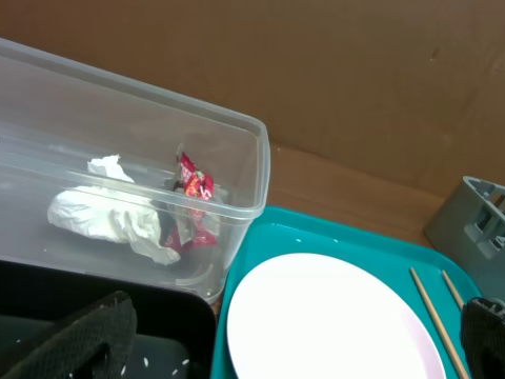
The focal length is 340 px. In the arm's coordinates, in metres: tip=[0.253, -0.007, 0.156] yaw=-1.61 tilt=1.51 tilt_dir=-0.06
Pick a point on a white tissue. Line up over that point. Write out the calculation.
White tissue: at (107, 215)
Where the gripper would land: below the picture
Error right in the picture: about -0.119 m
Error up in the picture: about 0.165 m
Picture right, in the arm's axes = (cos(yaw), sin(yaw)) = (cos(-1.61), sin(-1.61)) = (-0.039, -0.999)
Picture up, in the arm's axes = (-sin(yaw), cos(yaw)) = (0.999, -0.039)
Move = error right * picture right + error up * picture up = -0.119 * (-0.039, -0.999) + 0.165 * (0.999, -0.039) = (0.169, 0.112) m
Goal = tip + move = (0.253, -0.007) + (0.169, 0.112) = (0.422, 0.105) m
Distance to move = sqrt(0.169^2 + 0.112^2) = 0.203 m
Lined up already (within 0.02 m)? 0.203 >= 0.02, so no
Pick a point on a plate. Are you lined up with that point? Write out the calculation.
Plate: at (321, 322)
Where the gripper would land: below the picture
Error right in the picture: about 0.081 m
Error up in the picture: about 0.138 m
Picture right, in the arm's axes = (cos(yaw), sin(yaw)) = (cos(-1.61), sin(-1.61)) = (-0.039, -0.999)
Picture up, in the arm's axes = (-sin(yaw), cos(yaw)) = (0.999, -0.039)
Move = error right * picture right + error up * picture up = 0.081 * (-0.039, -0.999) + 0.138 * (0.999, -0.039) = (0.135, -0.086) m
Goal = tip + move = (0.253, -0.007) + (0.135, -0.086) = (0.388, -0.093) m
Distance to move = sqrt(0.135^2 + (-0.086)^2) = 0.160 m
Lined up (within 0.02 m)? 0.160 >= 0.02, so no
